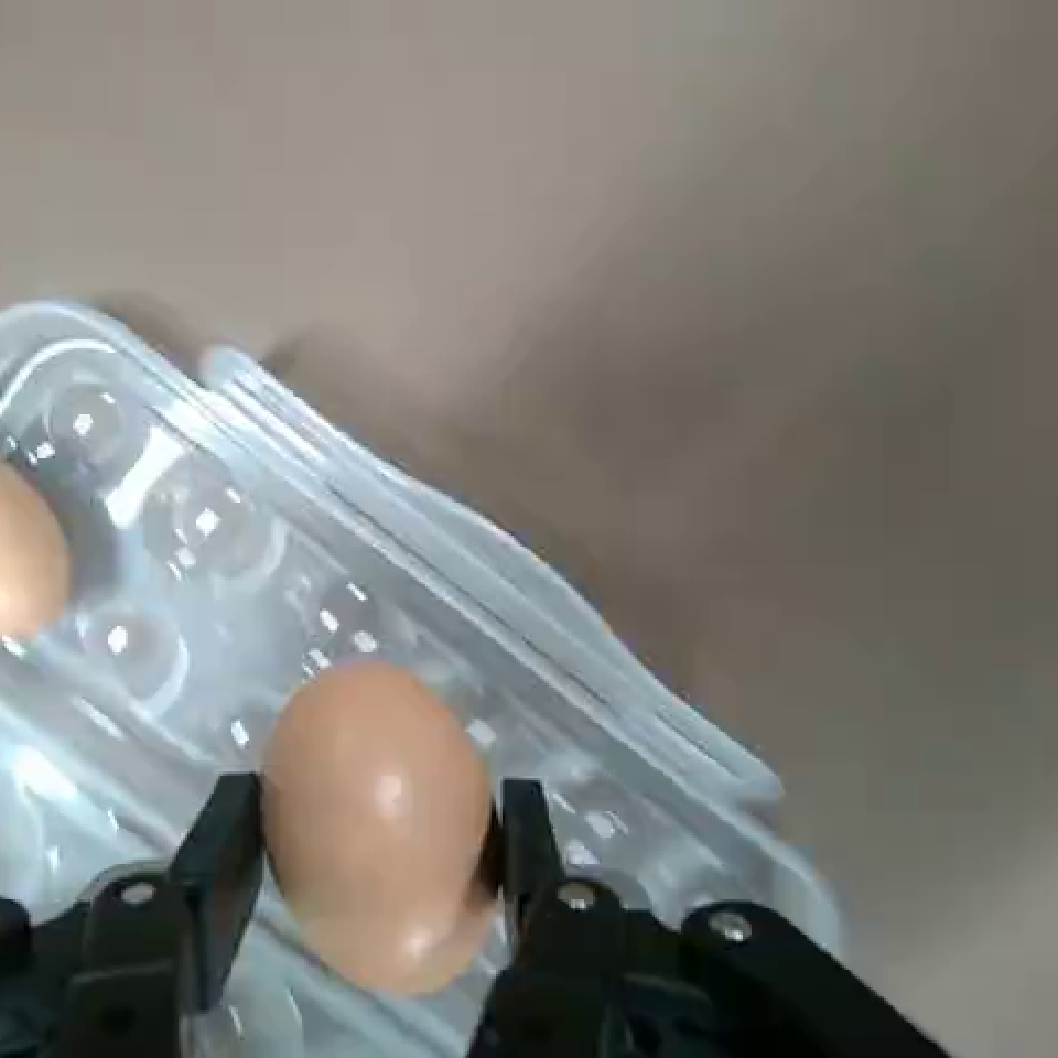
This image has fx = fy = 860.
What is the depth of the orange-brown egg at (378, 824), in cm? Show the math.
Actual span ≈ 5.4 cm
Endpoints: (366, 663), (392, 995)
Span in pixels = sqrt((392 - 366)^2 + (995 - 663)^2) = 333 px
Distance = focal length * actual span / span in pixels = 860 * 5.4 / 333 = 13.9 cm
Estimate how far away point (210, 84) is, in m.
0.241
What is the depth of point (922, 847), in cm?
27.1
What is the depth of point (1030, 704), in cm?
26.5
